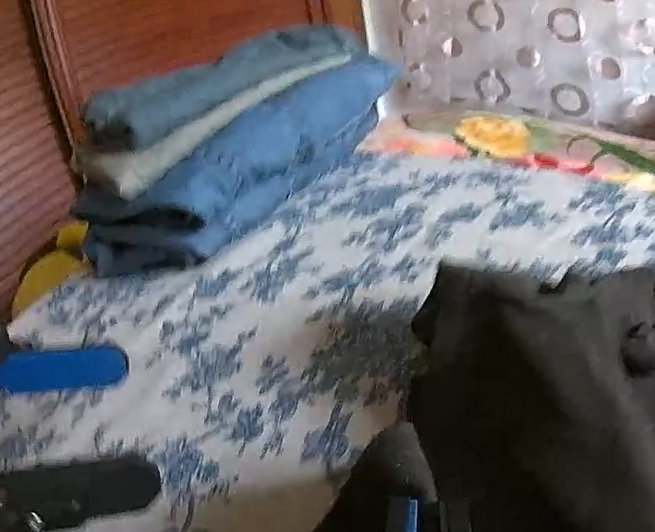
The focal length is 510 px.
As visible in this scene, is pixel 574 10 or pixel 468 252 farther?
pixel 574 10

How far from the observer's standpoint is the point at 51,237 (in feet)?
2.72

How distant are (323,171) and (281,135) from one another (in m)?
0.06

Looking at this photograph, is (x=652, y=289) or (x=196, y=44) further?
(x=196, y=44)

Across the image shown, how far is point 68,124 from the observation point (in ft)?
2.63

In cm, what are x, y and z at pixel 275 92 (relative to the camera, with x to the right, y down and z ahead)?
(-4.4, -13.9, 39.3)

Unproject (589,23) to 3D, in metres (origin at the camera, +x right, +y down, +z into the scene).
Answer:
(0.888, -0.969, 1.601)

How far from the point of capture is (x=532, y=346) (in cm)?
17.2

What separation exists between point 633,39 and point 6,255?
6.391 feet

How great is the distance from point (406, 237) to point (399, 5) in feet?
6.79

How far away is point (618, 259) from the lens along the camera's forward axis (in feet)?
0.94

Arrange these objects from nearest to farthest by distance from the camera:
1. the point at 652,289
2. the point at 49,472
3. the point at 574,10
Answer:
the point at 49,472 < the point at 652,289 < the point at 574,10

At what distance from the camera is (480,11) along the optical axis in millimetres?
1855

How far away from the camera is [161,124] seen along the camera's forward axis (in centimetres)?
33.9

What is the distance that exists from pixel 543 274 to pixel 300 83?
24.5 cm

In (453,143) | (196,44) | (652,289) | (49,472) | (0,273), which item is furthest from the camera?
(453,143)

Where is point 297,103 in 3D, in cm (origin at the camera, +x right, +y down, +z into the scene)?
(-2.7, -12.9, 39.7)

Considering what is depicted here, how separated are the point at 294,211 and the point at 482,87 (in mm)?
1870

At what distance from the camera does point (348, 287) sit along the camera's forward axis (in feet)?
1.03

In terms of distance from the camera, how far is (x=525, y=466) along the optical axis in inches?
5.67

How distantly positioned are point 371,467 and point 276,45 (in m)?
0.42

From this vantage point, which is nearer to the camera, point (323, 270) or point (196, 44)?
point (323, 270)

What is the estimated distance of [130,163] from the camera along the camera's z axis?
0.35 metres
